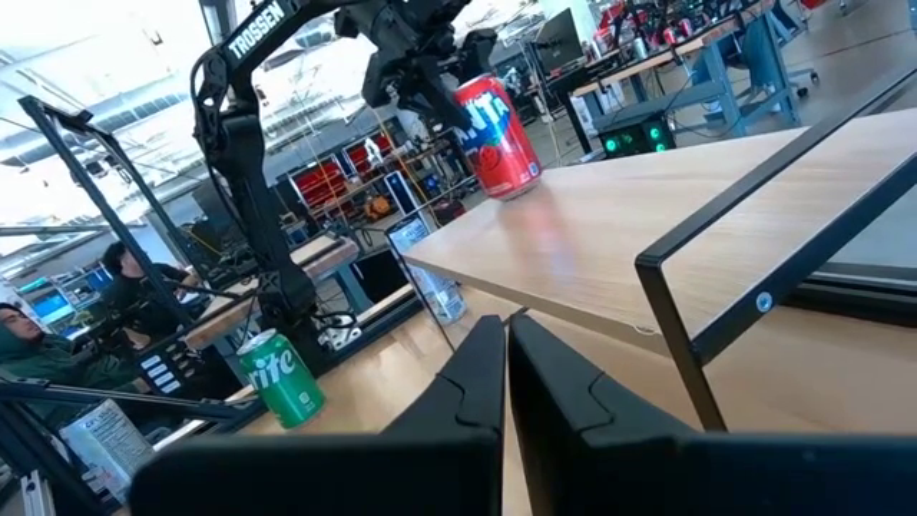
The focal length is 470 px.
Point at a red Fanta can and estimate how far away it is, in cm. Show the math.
Pixel: (497, 149)
Edges: (464, 152), (521, 125)
Span in the image = √((521 − 464)² + (152 − 125)²) = 63 px
Real span ≈ 6.4 cm
Distance from the camera = focal length × real span / span in the image = 470 × 6.4 / 63 = 47.7 cm
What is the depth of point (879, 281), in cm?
30.7
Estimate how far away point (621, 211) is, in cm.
29.3
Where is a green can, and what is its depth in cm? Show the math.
Pixel: (275, 370)
Edges: (254, 338), (309, 419)
Span in the image = √((309 − 254)² + (419 − 338)²) = 98 px
Real span ≈ 12.3 cm
Distance from the camera = focal length × real span / span in the image = 470 × 12.3 / 98 = 59.0 cm
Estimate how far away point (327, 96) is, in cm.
441.5
